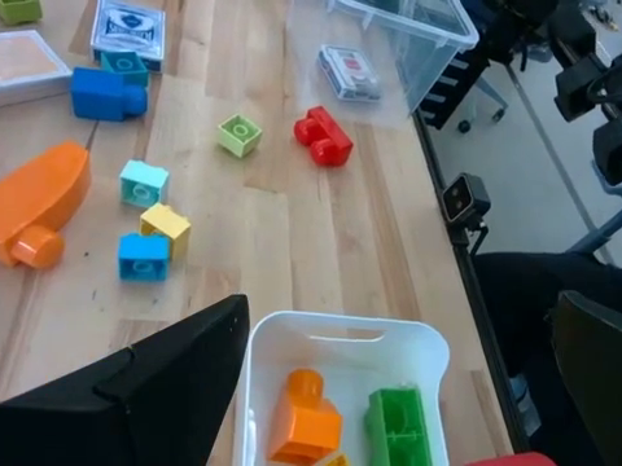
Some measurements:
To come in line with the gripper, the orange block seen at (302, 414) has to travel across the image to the right.
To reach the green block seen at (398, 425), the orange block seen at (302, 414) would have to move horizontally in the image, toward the right.
